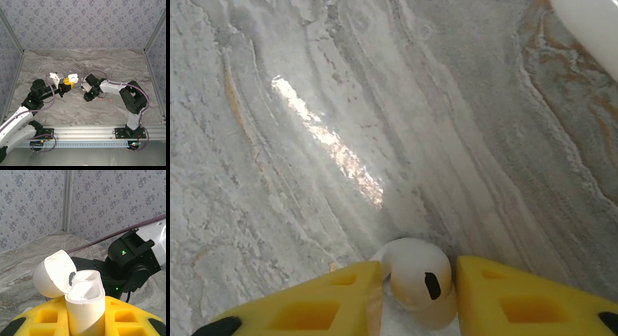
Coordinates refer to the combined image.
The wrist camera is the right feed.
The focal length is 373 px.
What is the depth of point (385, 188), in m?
0.097
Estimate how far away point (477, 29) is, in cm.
8.4
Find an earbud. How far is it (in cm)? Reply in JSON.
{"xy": [416, 276], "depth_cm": 8.5}
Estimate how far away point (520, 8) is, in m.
0.081
